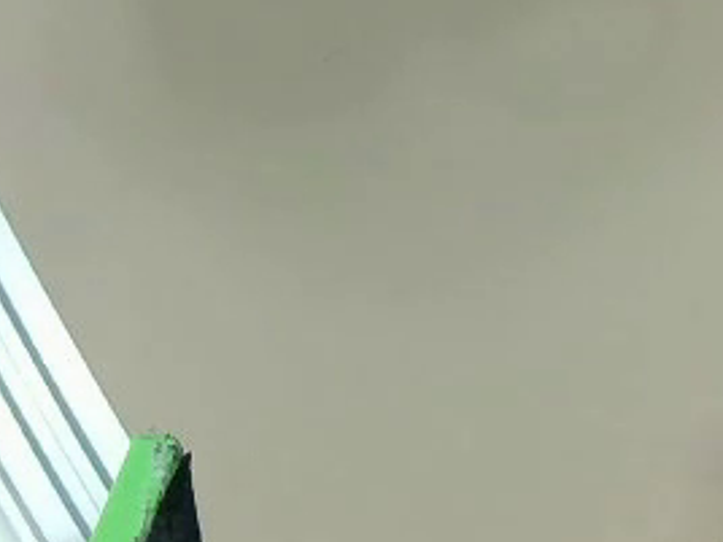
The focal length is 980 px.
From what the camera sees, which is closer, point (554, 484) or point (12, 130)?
point (554, 484)

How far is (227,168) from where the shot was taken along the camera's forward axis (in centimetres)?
43.9

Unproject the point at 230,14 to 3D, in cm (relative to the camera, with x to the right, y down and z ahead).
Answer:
(-6.3, -12.0, 44.8)

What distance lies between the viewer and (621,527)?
15.83 inches

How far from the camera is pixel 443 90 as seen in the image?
43.2 centimetres

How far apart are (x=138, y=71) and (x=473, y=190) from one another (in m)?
0.17

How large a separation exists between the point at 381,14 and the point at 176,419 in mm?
206

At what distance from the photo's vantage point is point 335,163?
17.08 inches

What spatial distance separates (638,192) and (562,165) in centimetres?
3.6

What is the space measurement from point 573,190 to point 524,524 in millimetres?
147

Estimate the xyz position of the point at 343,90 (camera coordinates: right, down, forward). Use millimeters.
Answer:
(-8, -81, 437)

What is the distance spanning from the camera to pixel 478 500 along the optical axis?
41.1 centimetres

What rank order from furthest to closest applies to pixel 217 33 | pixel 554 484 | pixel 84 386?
pixel 84 386 → pixel 217 33 → pixel 554 484

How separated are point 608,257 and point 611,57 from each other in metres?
0.09

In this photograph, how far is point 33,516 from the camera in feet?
1.90

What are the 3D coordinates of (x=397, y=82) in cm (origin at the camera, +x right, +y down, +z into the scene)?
(1.6, -8.5, 43.5)

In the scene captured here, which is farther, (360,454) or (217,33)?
(217,33)

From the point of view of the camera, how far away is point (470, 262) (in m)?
0.42

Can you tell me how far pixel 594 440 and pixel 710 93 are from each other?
0.17 m

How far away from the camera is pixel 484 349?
418 mm

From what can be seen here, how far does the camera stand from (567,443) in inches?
16.10

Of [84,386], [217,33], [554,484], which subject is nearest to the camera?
[554,484]
